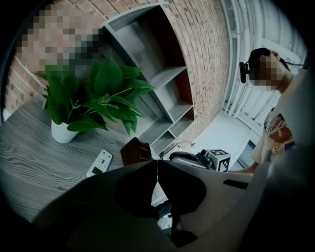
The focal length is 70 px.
Operator: Give me the depth of the dark brown holder box located at [135, 151].
A. 0.077 m
B. 0.123 m
C. 0.311 m
D. 0.196 m
Robot: C. 0.311 m
Operator: Work out how far the potted green plant located at [93, 96] is from the camera's viewpoint.
A. 0.205 m
B. 0.110 m
Robot: B. 0.110 m
Operator: Between pixel [200, 121] and pixel [210, 100], what's closest to the camera?
A. pixel [210, 100]
B. pixel [200, 121]
Robot: A. pixel [210, 100]
Operator: Distance of pixel [202, 127] from the lens?
A. 1.605 m
B. 0.764 m
Robot: A. 1.605 m
Operator: What's the z-distance of pixel [98, 162] from the camera?
A. 0.120 m
B. 0.524 m
C. 0.321 m
D. 0.196 m
Robot: D. 0.196 m
Operator: From this vantage point, how far off is pixel [92, 167]?
A. 0.035 m
B. 0.076 m
C. 0.166 m
D. 0.016 m
Robot: C. 0.166 m
